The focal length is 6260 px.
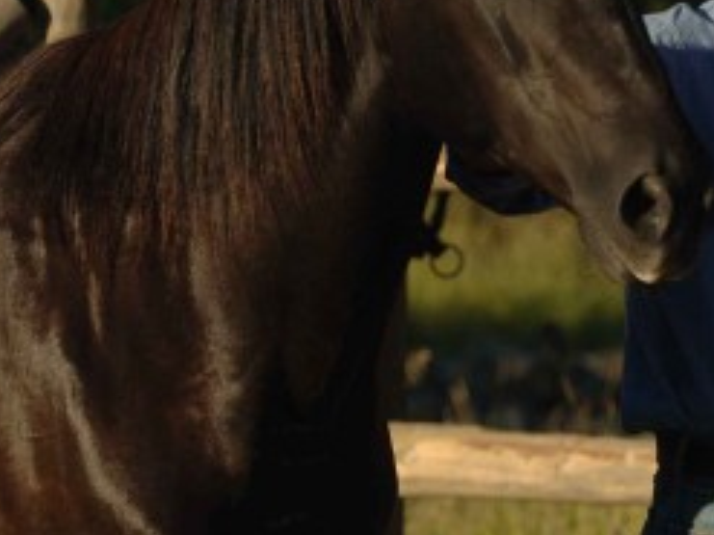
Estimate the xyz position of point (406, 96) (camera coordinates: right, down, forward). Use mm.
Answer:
(57, -200, 7326)

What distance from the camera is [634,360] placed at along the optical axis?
758 cm

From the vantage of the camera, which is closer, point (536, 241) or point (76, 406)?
point (76, 406)

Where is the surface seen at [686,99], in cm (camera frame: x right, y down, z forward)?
(39, -20, 748)

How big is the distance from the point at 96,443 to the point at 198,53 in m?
0.50

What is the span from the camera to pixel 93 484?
760 centimetres

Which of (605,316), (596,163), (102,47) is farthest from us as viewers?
(605,316)

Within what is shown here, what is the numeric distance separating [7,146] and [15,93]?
0.14 meters

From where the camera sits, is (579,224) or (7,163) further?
(7,163)

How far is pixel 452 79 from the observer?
23.5ft

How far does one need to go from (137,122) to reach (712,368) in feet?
3.02

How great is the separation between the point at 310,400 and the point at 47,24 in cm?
512

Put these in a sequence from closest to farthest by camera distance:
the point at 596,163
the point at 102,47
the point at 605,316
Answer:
the point at 596,163 < the point at 102,47 < the point at 605,316

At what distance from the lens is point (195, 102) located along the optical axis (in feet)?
25.3

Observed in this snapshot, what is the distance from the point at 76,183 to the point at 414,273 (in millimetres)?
29012

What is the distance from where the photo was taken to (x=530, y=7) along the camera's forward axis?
692cm

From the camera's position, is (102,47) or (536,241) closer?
(102,47)

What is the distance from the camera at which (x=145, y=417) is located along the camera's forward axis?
7605mm

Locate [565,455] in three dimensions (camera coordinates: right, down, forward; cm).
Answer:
(38, 34, 1133)

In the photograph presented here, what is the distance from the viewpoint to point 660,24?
7.68m

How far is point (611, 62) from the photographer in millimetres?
6799

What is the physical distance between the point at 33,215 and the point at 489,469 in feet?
11.7

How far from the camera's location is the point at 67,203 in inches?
311
